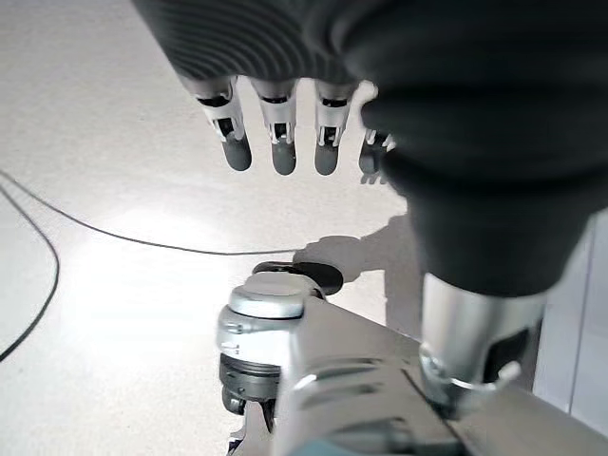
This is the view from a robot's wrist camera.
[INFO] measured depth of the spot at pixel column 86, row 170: 598 millimetres
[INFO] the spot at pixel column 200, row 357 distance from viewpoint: 621 millimetres
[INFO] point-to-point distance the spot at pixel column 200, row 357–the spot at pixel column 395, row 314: 452 millimetres
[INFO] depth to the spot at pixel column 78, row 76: 598 millimetres
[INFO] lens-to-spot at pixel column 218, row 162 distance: 629 millimetres
